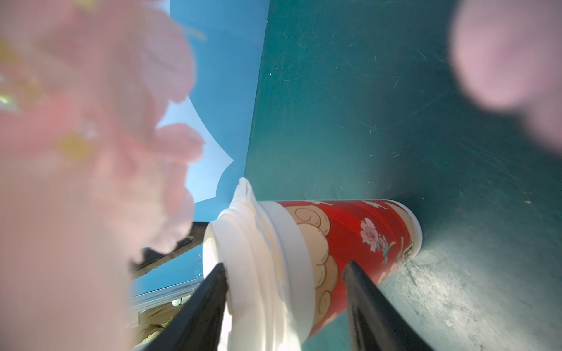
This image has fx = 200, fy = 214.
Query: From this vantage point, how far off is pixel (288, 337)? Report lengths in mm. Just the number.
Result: 84
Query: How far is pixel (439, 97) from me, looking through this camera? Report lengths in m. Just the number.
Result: 0.176
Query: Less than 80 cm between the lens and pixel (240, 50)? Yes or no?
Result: yes
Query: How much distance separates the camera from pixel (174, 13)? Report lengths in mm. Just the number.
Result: 388
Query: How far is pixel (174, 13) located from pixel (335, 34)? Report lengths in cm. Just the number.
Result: 32.6
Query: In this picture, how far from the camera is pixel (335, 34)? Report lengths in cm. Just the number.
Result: 27.8
